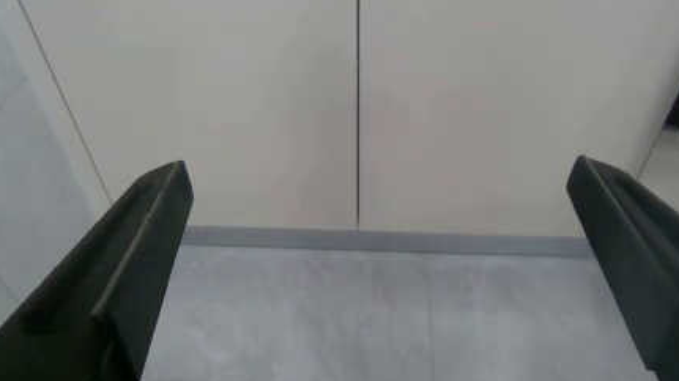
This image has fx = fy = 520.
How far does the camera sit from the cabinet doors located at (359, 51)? Around 65.5 cm.
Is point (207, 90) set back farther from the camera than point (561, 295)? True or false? false
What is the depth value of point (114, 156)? Maybe 79.3 cm.
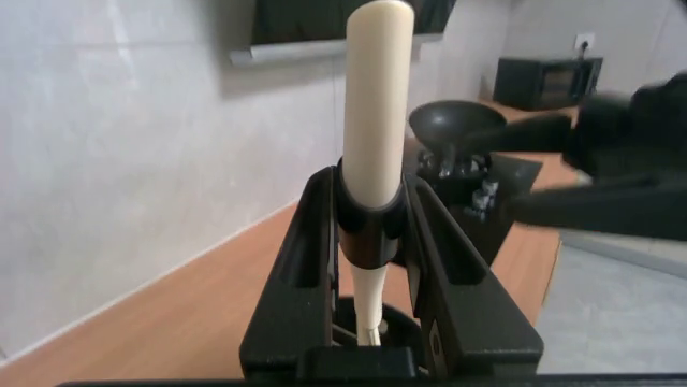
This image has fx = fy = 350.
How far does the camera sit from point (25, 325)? Around 53.4 cm.
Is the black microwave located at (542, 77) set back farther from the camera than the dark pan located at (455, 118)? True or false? true
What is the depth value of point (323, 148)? Maybe 104.5 cm.
